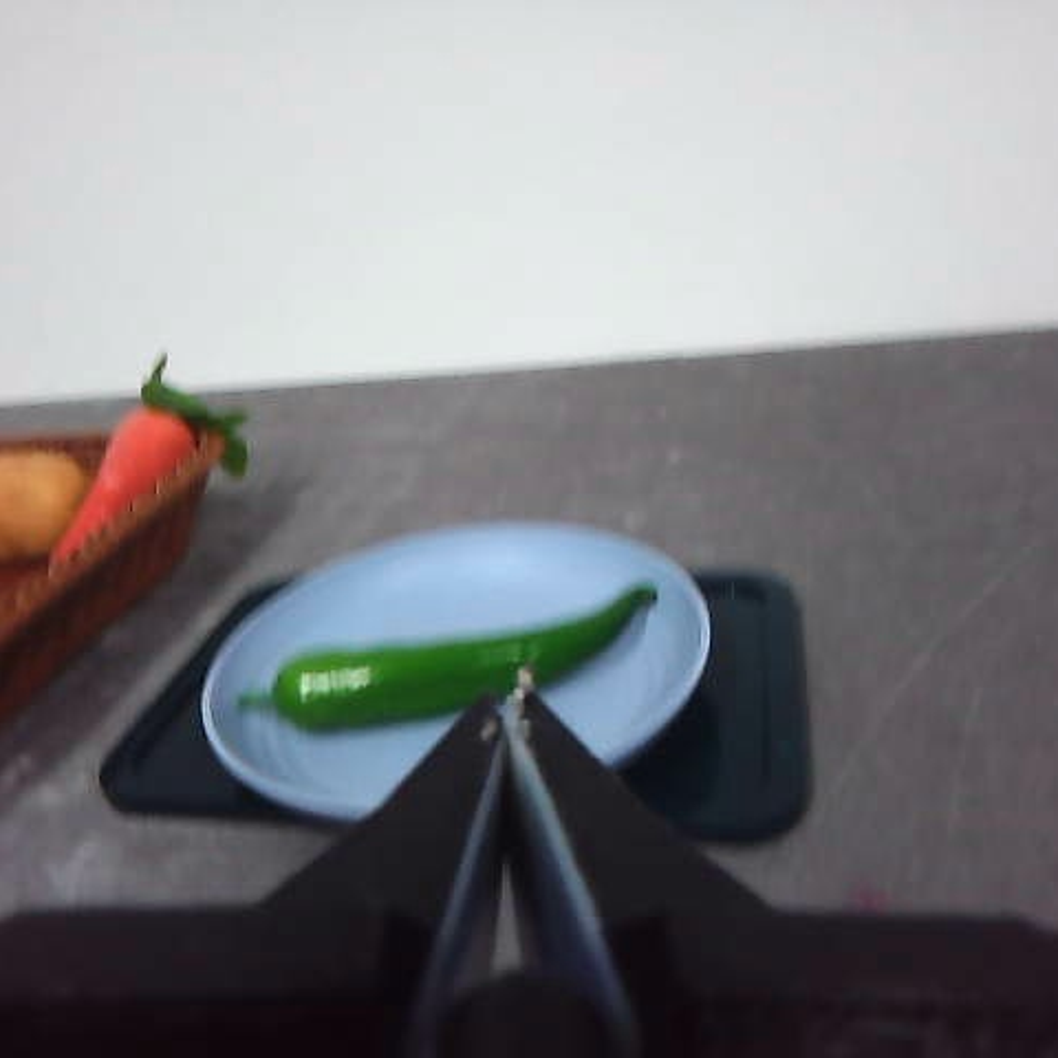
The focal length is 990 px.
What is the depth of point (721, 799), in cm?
33.5
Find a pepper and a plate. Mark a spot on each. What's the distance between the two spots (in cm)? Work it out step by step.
Pepper: at (380, 684), depth ≈ 37.9 cm
Plate: at (481, 578), depth ≈ 47.1 cm
Gap across the image ≈ 5.1 cm
Depth gap = 47.1 - 37.9 = 9.2 cm
Straight-line distance = √(gap across the image² + depth gap²) = √(5.1² + 9.2²) = 10.5 cm
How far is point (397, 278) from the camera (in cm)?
77.3
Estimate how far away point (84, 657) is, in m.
0.48
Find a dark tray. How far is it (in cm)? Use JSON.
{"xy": [721, 772], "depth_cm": 34.7}
